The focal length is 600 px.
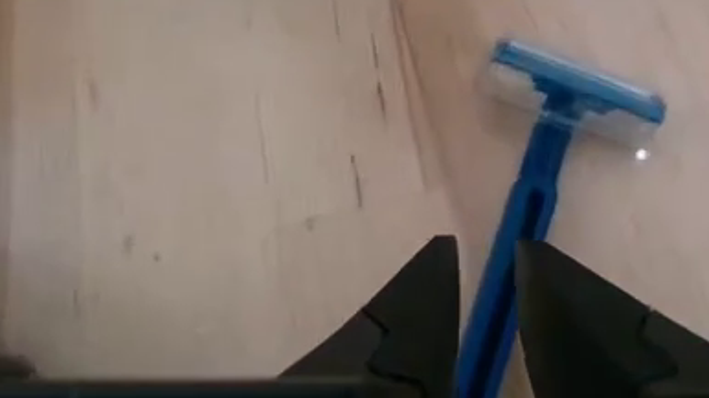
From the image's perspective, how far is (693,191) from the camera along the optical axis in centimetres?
12.8

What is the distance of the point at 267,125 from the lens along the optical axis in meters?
0.157

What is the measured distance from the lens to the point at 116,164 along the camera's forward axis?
0.164 metres

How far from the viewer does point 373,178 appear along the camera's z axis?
14.7 centimetres

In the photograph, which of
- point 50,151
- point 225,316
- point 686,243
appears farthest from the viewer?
point 50,151

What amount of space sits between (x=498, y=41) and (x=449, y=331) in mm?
92

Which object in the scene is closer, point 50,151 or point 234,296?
point 234,296

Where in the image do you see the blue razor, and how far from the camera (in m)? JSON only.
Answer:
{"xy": [550, 149], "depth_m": 0.135}

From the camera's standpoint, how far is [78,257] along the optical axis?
0.159m

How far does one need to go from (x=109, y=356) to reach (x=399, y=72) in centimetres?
9.8

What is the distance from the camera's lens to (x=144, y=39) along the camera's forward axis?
0.173 meters

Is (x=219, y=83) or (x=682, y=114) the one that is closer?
(x=682, y=114)

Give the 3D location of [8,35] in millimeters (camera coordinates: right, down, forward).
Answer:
(-100, -48, 184)

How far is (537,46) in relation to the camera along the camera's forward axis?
0.146 meters

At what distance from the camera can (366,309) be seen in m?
0.078

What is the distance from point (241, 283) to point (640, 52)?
11.3cm

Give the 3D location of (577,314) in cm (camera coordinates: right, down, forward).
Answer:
(2.7, 1.4, 7.1)

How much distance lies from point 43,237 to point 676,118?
161 mm
